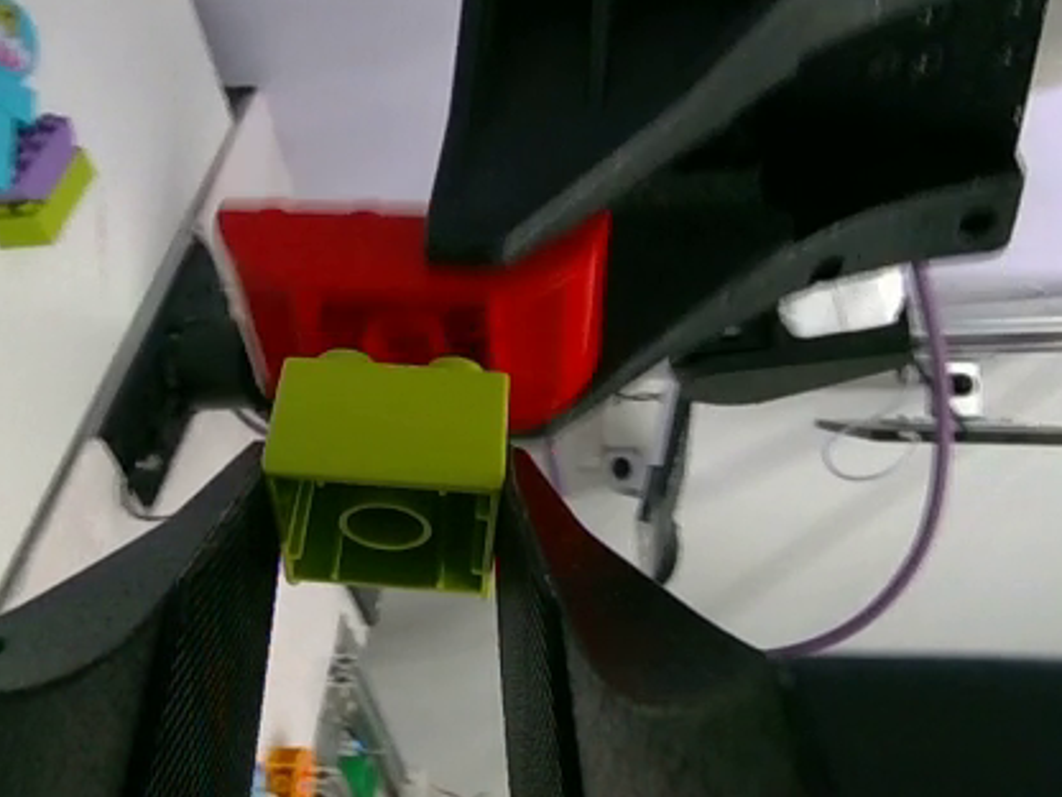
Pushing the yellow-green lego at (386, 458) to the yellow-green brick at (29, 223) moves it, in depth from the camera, farther
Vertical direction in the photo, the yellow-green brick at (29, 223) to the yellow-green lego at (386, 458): down.
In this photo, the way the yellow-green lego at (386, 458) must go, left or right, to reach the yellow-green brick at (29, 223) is left.
